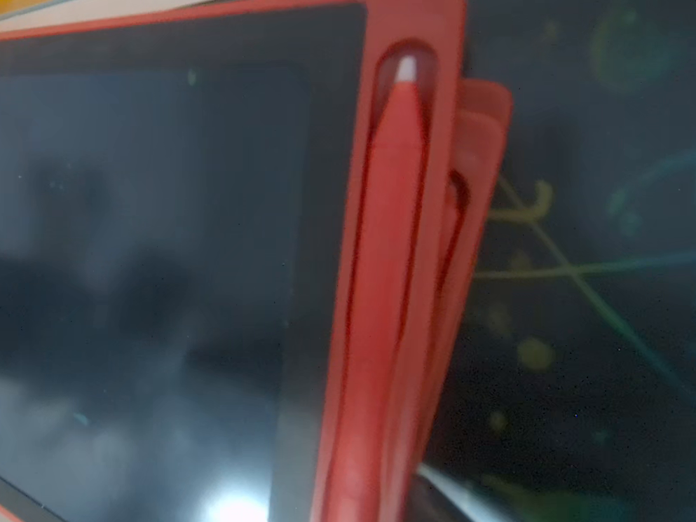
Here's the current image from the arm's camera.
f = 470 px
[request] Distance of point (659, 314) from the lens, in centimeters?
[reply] 10.2
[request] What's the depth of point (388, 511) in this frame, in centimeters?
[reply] 9.6
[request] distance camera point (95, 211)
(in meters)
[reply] 0.110
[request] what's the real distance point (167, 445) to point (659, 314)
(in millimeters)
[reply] 101
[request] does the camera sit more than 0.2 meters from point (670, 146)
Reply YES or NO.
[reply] NO
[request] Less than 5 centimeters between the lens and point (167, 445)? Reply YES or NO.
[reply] NO
